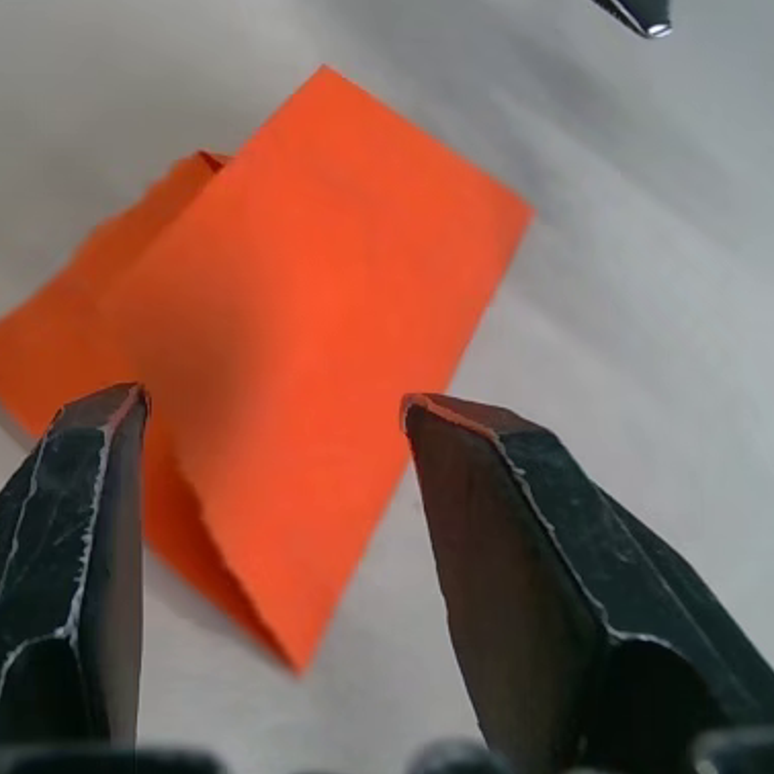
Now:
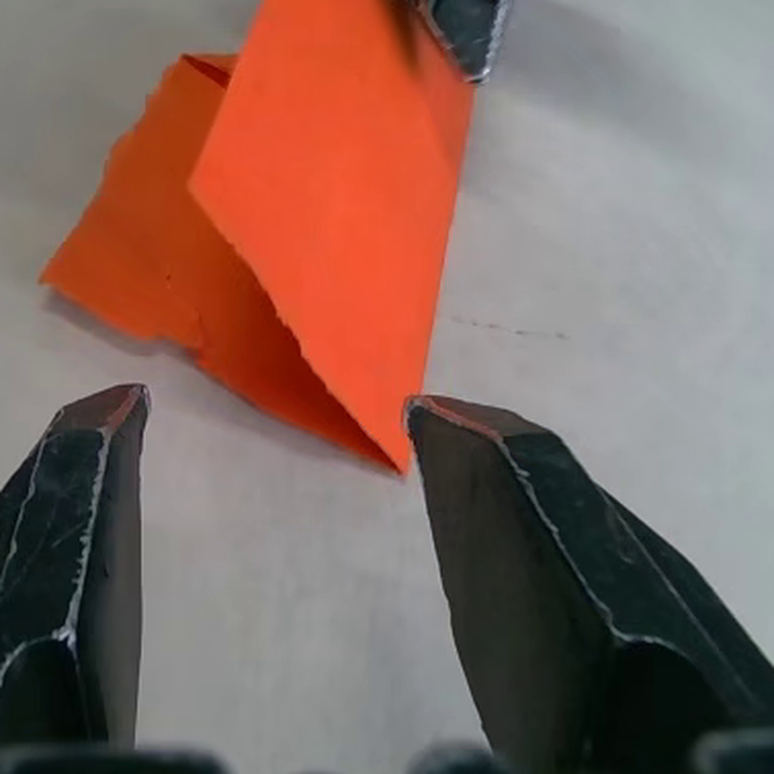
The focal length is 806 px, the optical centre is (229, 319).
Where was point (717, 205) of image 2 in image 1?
[731, 436]
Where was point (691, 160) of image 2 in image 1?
[713, 379]
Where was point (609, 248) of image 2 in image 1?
[596, 455]
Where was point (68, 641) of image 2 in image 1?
on the gripper
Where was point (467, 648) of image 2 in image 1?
on the gripper
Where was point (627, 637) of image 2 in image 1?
on the gripper
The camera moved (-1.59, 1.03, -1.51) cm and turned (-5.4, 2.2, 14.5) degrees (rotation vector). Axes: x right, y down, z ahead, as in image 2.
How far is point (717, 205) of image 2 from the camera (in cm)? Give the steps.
Match in image 1: (731, 436)
Lens distortion: small
Without the rotation = (731, 436) rotated by (5.4, -2.2, -14.5) degrees = (692, 236)
Shift in y = 236 - 205 = 31 px
Pixels from centre = 236 - 319 = -83 px
Depth = (focal length · move down - pixels from centre · move ahead) / shift = (806 · 1.03 - (-83) · (-1.51)) / 31 = (830.18 - 125.33) / 31 = 704.85 / 31 = 22.7 cm
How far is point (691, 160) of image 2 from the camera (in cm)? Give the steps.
Match in image 1: (713, 379)
Lens distortion: small
Without the rotation = (713, 379) rotated by (5.4, -2.2, -14.5) degrees = (664, 186)
Shift in x = 664 - 691 = -27 px
Pixels from centre = 664 - 229 = 435 px
Depth = (focal length · move right - pixels from centre · move ahead) / shift = (806 · (-1.59) - 435 · (-1.51)) / (-27) = (-1281.54 - (-656.85)) / (-27) = -624.69 / (-27) = 23.1 cm
